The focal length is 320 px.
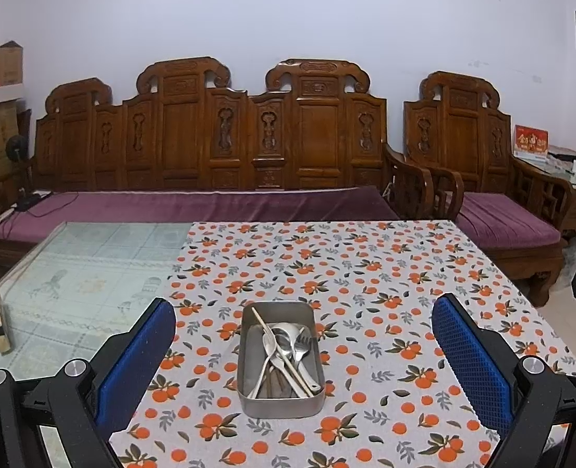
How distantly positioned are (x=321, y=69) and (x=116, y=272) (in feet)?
4.26

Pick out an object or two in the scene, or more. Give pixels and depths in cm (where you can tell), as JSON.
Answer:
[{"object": "metal tin", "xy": [281, 399]}, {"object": "glass-topped table", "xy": [96, 266]}, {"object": "fork", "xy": [302, 347], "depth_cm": 51.7}]

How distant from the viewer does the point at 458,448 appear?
0.33 meters

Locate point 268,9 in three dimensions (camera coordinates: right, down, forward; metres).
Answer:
(-0.112, -1.118, 1.323)

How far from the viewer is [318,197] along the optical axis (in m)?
1.46

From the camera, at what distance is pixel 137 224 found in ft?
3.16

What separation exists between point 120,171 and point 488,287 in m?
1.73

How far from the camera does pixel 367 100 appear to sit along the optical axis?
1.48 m

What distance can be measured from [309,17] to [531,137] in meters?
1.47

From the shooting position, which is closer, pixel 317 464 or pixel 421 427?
pixel 317 464

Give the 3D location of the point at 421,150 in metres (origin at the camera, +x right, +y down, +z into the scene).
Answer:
(0.704, -0.435, 1.540)

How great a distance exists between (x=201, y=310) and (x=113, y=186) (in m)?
1.31

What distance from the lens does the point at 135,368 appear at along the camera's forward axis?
0.08 metres

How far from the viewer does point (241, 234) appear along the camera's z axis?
0.91 metres

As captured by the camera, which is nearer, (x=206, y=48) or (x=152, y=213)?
(x=152, y=213)

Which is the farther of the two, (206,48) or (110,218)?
(206,48)

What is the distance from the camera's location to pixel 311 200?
1.43 metres

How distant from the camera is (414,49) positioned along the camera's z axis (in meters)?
1.39
